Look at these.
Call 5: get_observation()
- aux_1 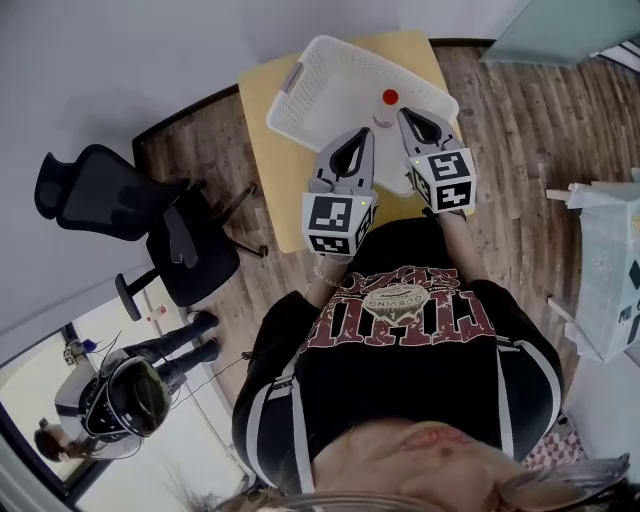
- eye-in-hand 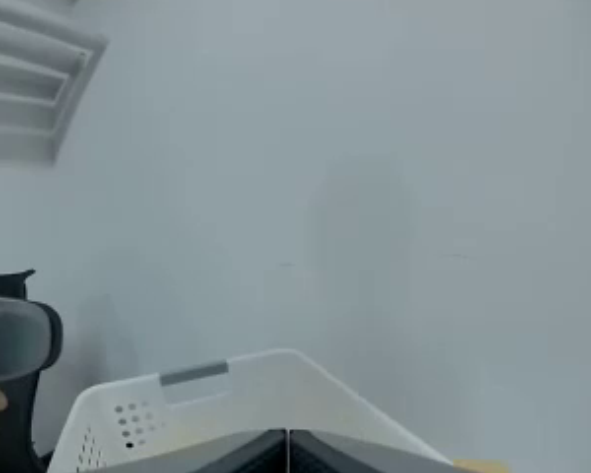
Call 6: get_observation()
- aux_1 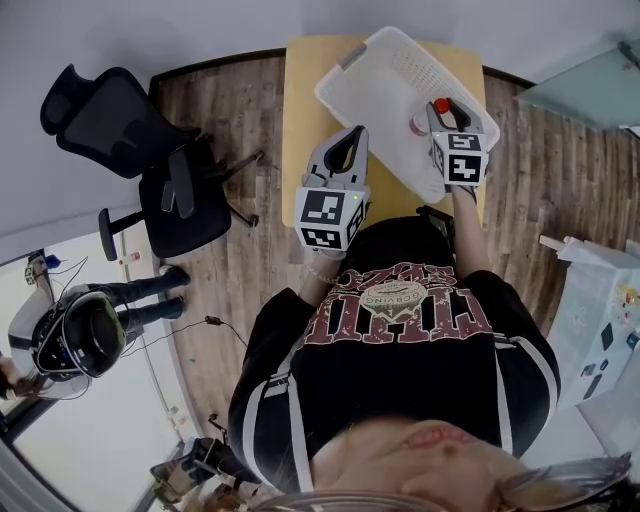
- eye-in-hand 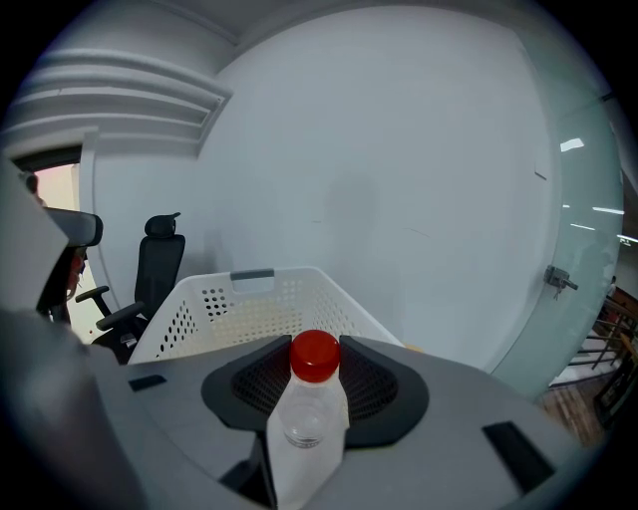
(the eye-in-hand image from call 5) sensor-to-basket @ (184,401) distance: 291mm.
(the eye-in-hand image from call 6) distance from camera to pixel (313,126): 583mm.
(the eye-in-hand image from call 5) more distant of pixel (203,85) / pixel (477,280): Pixel (203,85).
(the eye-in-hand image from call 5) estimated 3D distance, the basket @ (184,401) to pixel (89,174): 1243mm.
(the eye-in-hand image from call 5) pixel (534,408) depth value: 560mm.
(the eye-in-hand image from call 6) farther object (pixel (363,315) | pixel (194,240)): Pixel (194,240).
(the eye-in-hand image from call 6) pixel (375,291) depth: 683mm.
